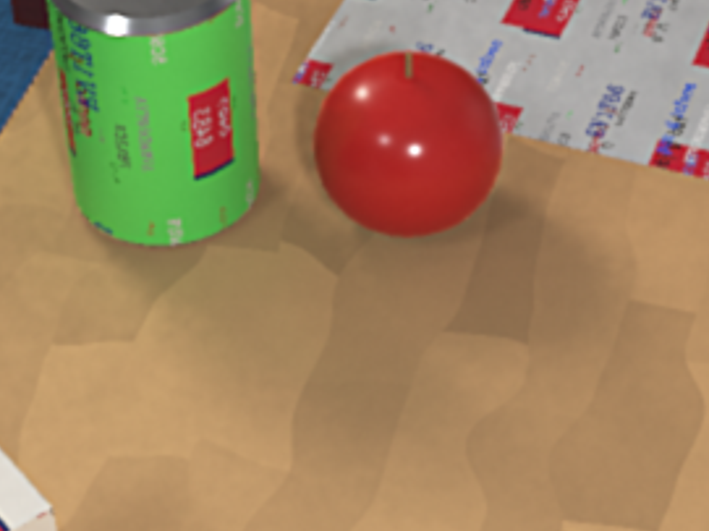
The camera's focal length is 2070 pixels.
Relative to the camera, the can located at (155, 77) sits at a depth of 0.733 metres.
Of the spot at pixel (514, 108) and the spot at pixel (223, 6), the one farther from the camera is the spot at pixel (514, 108).
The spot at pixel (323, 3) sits 0.907 metres from the camera.
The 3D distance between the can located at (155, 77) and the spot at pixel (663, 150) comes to 0.219 metres.
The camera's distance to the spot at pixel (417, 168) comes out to 0.753 metres.
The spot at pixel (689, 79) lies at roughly 0.865 metres from the camera.
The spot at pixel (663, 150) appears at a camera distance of 0.833 metres.
